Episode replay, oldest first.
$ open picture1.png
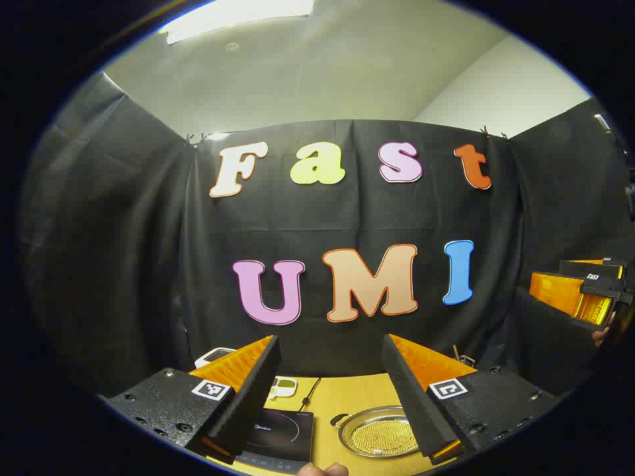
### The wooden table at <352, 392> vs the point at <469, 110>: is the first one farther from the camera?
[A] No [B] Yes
A

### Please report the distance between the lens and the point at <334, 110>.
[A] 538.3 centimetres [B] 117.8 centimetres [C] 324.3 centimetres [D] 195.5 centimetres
D

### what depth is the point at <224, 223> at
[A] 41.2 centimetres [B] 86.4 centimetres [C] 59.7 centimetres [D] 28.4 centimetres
B

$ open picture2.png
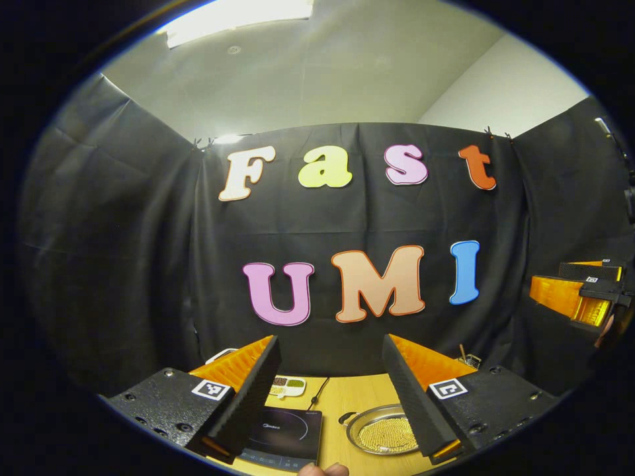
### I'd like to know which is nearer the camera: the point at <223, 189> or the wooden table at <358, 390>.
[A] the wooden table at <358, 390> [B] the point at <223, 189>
A

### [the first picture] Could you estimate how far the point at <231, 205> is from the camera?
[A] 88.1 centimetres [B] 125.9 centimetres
A

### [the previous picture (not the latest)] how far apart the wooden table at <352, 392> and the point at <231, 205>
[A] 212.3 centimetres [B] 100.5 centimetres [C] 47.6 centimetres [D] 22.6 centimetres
B

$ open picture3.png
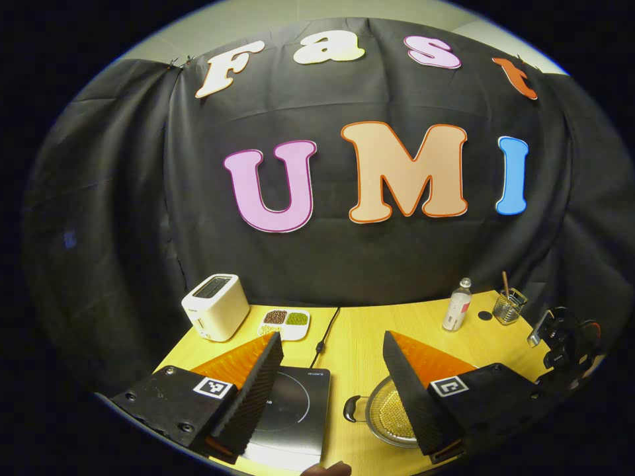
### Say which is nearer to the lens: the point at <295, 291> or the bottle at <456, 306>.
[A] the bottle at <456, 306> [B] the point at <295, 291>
A

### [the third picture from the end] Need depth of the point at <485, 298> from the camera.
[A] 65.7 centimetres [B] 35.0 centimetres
A

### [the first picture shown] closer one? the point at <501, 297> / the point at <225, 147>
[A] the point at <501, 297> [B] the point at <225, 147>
A

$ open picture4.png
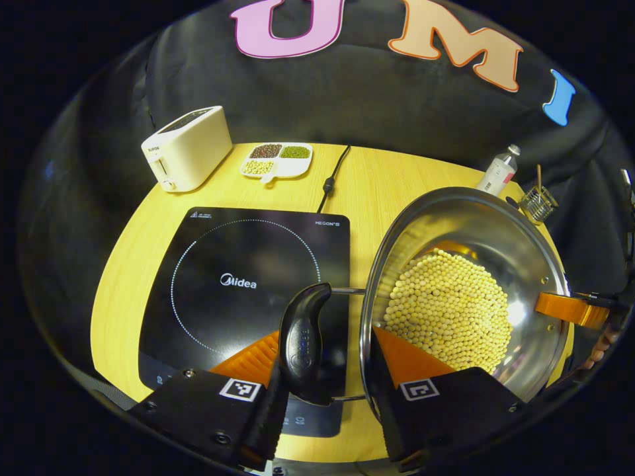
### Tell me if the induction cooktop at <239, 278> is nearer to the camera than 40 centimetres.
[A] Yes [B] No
A

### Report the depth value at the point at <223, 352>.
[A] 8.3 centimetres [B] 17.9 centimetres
B

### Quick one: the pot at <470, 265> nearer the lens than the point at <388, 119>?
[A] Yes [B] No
A

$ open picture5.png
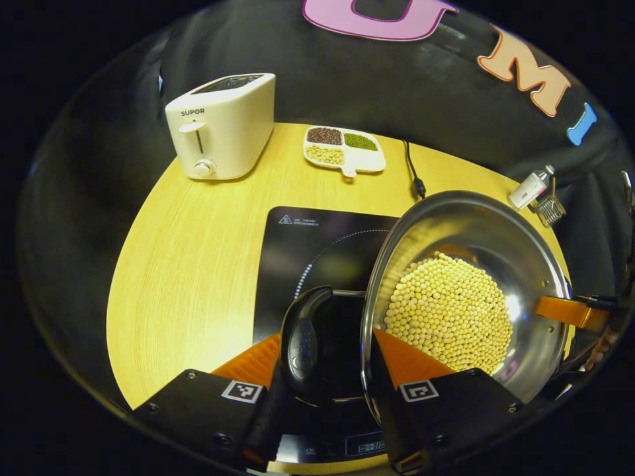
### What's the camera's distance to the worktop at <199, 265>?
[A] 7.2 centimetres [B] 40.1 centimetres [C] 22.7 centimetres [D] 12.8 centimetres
C

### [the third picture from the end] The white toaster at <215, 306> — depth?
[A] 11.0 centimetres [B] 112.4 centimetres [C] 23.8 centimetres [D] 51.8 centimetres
D

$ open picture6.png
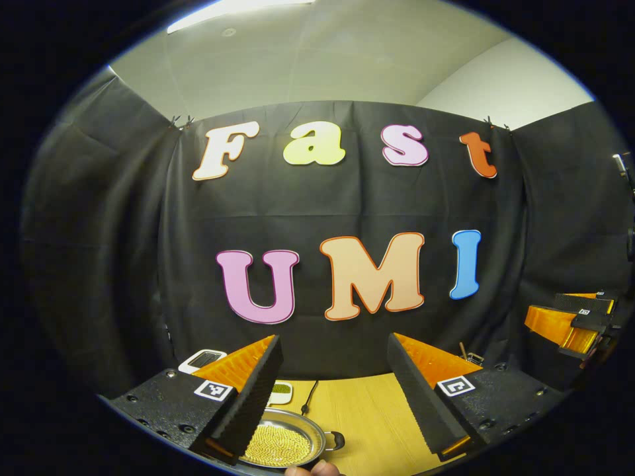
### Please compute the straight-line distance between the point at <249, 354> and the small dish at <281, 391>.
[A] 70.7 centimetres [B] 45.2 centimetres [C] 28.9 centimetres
A

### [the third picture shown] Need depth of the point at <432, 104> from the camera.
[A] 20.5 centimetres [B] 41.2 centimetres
B

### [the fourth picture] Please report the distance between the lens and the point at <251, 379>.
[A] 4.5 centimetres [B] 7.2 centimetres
B

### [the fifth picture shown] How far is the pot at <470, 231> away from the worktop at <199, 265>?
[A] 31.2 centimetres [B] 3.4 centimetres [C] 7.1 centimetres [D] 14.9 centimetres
A

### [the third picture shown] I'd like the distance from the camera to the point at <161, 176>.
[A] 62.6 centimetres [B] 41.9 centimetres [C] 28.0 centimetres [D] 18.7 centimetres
A

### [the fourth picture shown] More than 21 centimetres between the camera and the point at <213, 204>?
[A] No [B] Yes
B

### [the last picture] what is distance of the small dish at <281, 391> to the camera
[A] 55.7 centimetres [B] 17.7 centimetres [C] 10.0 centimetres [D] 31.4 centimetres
A

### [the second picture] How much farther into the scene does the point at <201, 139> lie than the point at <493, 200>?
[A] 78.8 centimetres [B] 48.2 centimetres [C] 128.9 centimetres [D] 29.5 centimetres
B

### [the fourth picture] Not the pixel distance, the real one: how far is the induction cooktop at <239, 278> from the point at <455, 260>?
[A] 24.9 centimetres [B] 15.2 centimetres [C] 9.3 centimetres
A

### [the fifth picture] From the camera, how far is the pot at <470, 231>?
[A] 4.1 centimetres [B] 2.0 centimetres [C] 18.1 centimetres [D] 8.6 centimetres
C

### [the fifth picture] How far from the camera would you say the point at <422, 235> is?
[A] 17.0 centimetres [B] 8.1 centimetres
A

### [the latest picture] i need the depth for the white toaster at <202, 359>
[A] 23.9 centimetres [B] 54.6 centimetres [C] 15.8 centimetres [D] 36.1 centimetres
B

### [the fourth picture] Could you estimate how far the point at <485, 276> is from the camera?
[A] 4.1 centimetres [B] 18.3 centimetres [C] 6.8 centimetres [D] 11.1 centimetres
B

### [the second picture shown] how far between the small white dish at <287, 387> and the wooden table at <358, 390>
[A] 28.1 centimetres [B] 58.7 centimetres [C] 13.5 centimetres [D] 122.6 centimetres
A

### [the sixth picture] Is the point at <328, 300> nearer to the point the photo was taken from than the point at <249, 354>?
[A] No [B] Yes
A

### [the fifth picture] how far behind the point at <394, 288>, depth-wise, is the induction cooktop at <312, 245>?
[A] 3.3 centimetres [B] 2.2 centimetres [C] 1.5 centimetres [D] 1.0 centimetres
A

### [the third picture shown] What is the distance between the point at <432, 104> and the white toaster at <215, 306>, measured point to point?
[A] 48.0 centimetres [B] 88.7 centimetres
B

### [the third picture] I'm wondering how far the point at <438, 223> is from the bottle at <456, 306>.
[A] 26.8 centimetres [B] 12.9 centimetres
A

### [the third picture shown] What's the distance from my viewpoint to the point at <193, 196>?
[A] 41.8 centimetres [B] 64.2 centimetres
B

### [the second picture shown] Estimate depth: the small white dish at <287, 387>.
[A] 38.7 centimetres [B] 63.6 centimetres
B

